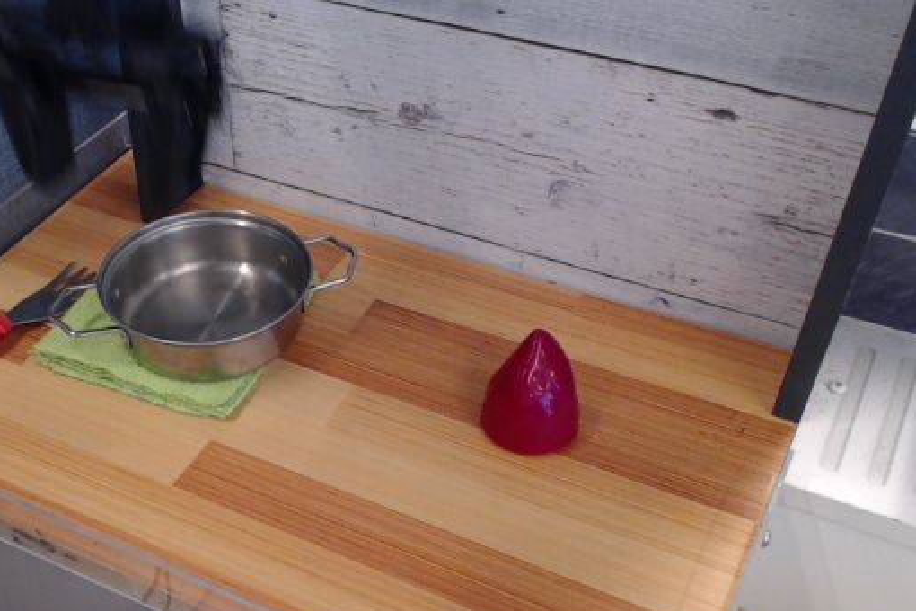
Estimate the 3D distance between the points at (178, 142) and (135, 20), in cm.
4.7
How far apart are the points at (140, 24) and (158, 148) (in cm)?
4.5
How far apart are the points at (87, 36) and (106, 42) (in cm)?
0.8
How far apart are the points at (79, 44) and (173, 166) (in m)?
0.053
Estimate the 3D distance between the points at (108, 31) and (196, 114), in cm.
4.2
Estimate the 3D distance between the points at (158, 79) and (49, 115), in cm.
5.4
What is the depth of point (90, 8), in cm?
38.6
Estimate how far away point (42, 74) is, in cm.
41.7
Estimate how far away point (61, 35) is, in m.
0.395
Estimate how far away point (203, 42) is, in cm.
39.1
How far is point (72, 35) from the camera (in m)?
0.395
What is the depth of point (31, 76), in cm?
41.6
